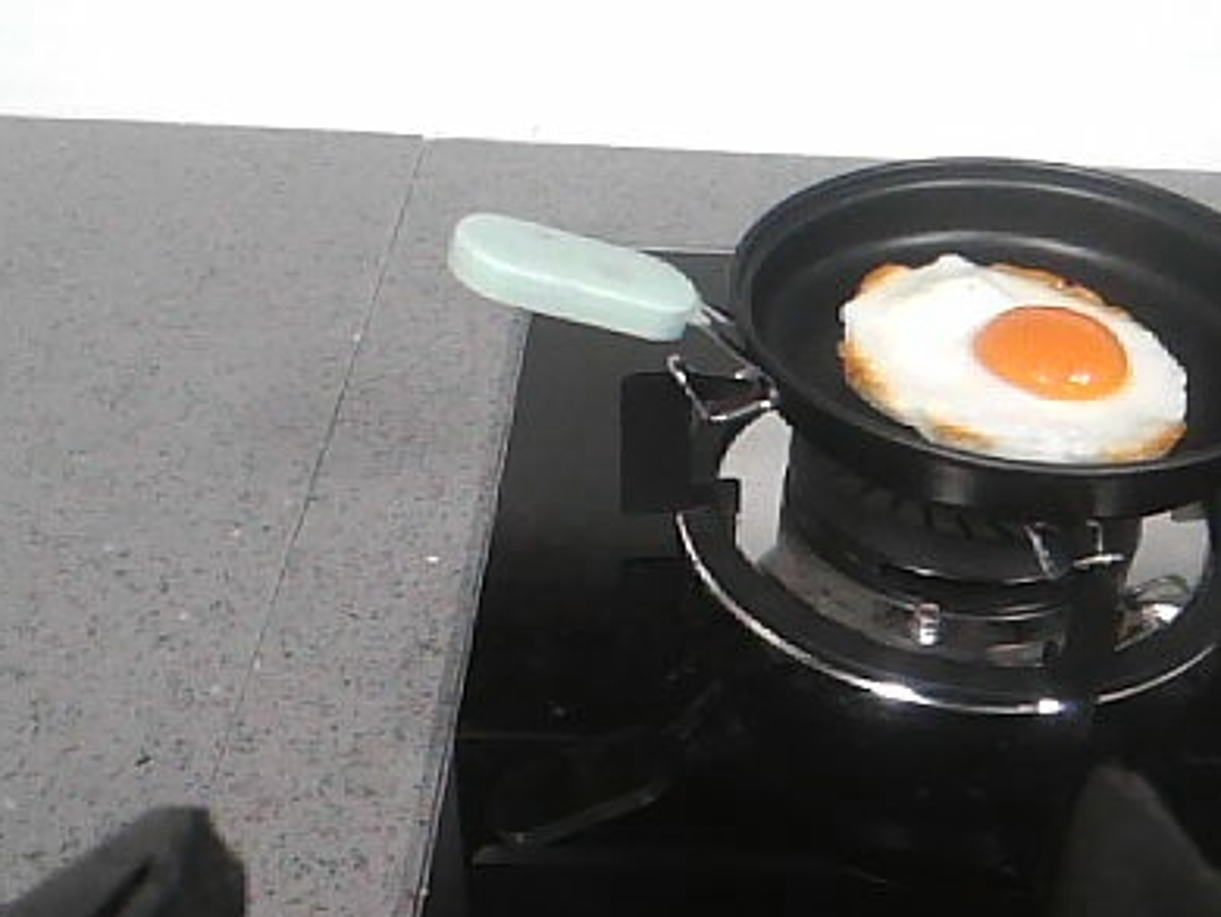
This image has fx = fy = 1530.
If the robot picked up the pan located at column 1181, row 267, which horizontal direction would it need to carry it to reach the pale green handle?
Left.
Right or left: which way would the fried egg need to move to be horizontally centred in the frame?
Left.
